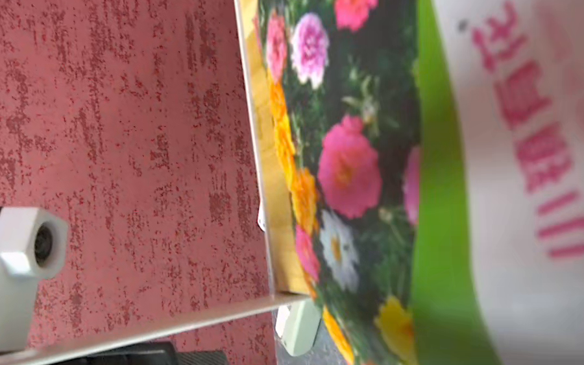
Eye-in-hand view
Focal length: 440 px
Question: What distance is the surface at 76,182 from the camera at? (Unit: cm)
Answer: 52.3

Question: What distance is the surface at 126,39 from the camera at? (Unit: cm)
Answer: 55.9

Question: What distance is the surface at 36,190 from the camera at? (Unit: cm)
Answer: 50.2

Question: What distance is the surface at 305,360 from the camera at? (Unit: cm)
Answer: 48.3

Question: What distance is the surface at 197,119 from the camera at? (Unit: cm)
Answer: 59.6

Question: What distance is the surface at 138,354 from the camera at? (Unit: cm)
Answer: 15.6

